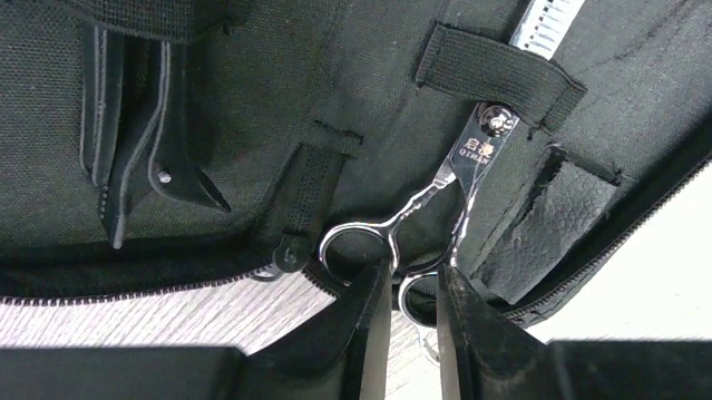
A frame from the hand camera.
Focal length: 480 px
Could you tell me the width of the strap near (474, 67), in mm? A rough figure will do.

13 mm

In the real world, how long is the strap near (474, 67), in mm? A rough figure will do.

42 mm

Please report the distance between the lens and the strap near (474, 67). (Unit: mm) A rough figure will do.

117 mm

